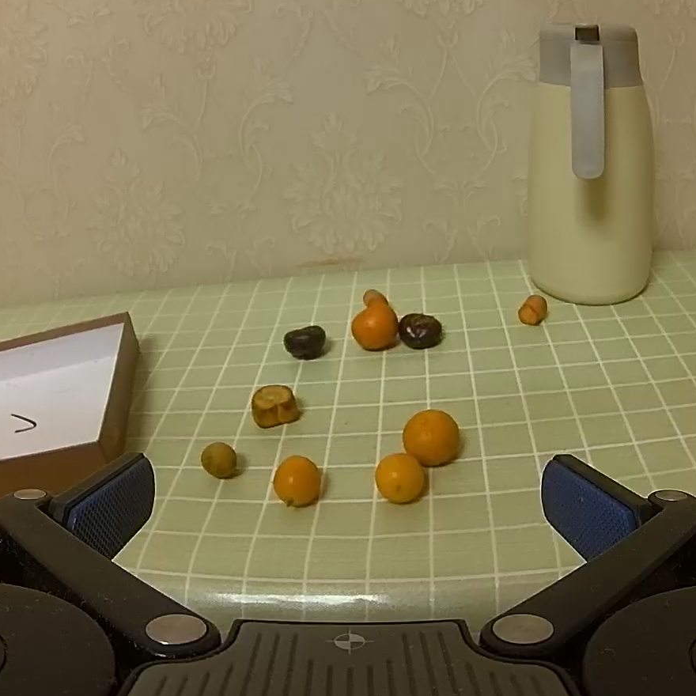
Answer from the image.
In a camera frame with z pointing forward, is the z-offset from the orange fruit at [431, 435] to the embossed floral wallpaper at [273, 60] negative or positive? Positive
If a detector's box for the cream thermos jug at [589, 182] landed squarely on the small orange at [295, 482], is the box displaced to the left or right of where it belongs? Left
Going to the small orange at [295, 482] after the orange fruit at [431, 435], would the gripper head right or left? Left
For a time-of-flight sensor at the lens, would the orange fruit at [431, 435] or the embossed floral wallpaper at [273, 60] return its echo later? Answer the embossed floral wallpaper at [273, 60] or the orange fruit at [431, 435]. The embossed floral wallpaper
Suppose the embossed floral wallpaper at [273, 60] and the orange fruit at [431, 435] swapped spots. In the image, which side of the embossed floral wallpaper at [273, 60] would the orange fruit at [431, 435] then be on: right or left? Left
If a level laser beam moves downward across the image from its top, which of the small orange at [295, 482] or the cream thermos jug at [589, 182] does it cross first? The cream thermos jug
